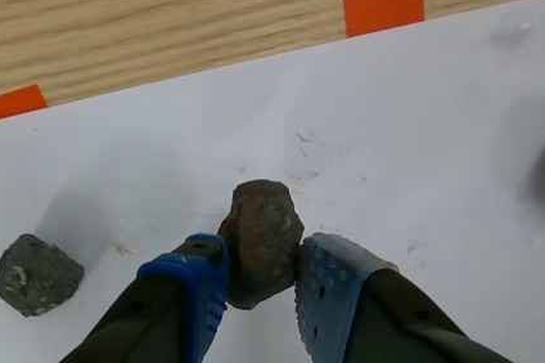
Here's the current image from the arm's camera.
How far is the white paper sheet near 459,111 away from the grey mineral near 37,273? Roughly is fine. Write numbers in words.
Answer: five inches
